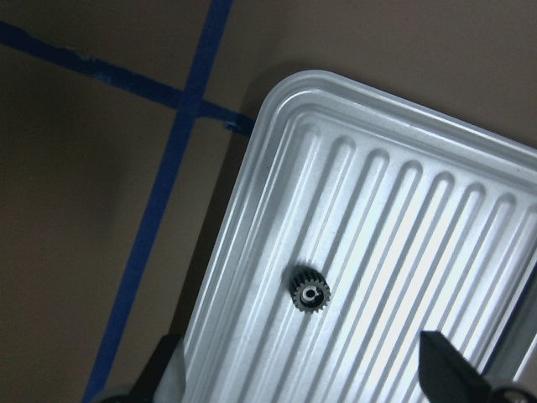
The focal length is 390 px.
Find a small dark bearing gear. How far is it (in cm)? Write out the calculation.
Location: (310, 290)
Endpoints: (310, 269), (310, 312)
Size in the image = 312 - 269 = 43 px
True size ≈ 2.4 cm
Distance = focal length × true size / size in the image = 390 × 2.4 / 43 = 21.8 cm
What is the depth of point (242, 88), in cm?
19.7
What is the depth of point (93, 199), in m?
0.203
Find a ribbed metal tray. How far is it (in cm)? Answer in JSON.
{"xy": [364, 186], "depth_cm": 21.1}
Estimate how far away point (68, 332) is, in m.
0.217
